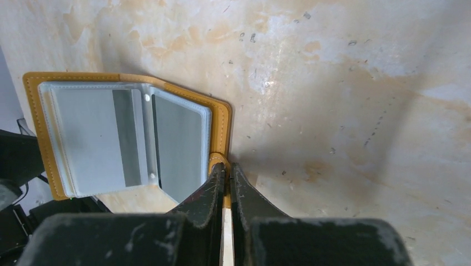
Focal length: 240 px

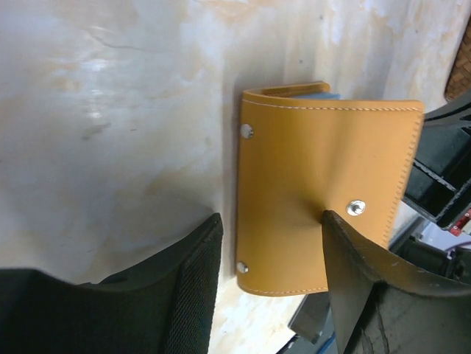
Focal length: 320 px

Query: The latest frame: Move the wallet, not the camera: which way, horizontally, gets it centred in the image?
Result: left
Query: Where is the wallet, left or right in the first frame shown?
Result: left
